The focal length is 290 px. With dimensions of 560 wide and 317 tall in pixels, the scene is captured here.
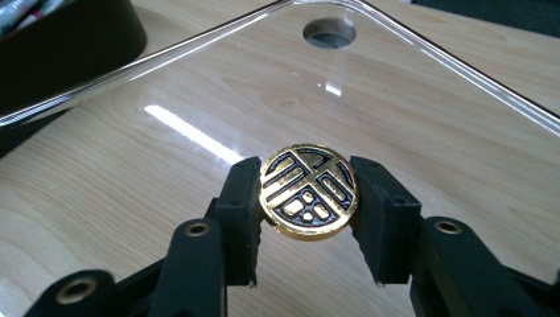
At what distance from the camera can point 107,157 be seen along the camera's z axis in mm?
202

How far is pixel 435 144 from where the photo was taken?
0.195m

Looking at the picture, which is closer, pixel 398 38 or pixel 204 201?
pixel 204 201

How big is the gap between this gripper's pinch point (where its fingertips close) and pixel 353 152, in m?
0.093

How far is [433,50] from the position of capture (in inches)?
9.81

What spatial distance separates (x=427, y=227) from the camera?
0.218 feet

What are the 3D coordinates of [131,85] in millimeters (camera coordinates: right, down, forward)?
(-126, -62, 243)

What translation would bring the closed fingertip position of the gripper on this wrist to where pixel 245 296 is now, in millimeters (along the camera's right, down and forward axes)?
(-27, 65, 37)

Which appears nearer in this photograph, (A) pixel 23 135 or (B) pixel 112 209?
(B) pixel 112 209

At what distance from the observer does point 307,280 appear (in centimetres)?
15.2

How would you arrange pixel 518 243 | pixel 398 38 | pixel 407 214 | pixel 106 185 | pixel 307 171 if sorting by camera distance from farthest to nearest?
pixel 398 38
pixel 106 185
pixel 518 243
pixel 307 171
pixel 407 214

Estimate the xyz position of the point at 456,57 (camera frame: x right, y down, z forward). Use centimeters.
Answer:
(15.1, -8.6, 24.4)

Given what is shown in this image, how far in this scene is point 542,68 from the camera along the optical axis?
232mm

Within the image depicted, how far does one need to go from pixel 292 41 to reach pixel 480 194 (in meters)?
0.194

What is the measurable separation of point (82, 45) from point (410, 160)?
0.837 feet

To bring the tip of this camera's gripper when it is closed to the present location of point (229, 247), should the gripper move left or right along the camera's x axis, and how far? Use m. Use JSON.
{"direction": "left", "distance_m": 0.021}

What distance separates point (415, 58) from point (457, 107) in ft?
0.196

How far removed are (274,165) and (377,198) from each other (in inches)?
1.35

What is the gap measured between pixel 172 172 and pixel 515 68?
0.281 meters

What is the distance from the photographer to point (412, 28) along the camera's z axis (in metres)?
0.268

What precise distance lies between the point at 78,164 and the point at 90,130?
31 millimetres

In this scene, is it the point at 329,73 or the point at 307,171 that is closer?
the point at 307,171

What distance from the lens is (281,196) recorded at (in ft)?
0.287

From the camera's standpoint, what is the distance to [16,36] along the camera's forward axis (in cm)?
18.4

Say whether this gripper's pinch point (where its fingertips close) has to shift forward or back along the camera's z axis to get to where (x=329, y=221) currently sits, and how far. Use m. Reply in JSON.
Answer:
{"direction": "back", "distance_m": 0.030}

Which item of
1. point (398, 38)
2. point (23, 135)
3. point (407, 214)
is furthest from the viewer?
point (398, 38)

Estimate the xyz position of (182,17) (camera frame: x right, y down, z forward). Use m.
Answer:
(-0.100, -0.146, 0.296)
